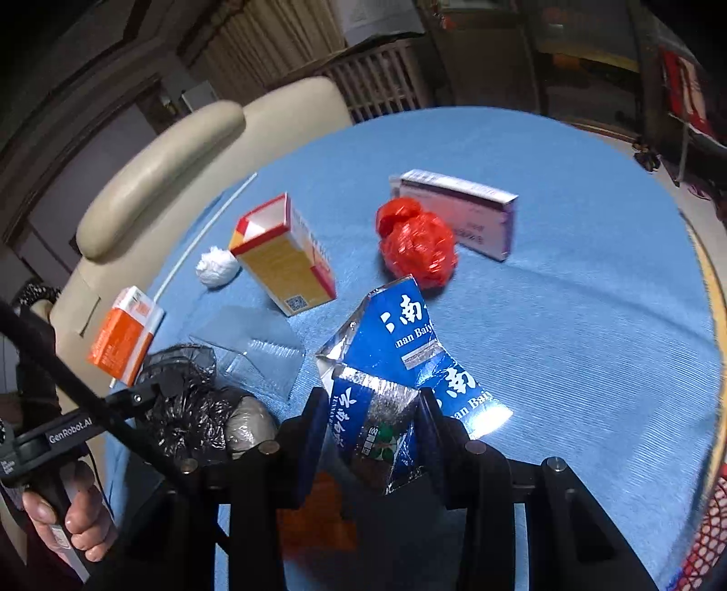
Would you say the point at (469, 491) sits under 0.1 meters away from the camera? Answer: yep
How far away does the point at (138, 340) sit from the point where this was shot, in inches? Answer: 11.8 inches
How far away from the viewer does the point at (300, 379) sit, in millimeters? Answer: 170 millimeters
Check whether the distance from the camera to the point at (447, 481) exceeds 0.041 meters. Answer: yep
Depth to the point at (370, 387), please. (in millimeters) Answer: 115 millimeters
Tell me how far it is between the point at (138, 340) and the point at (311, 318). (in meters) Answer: 0.308 meters
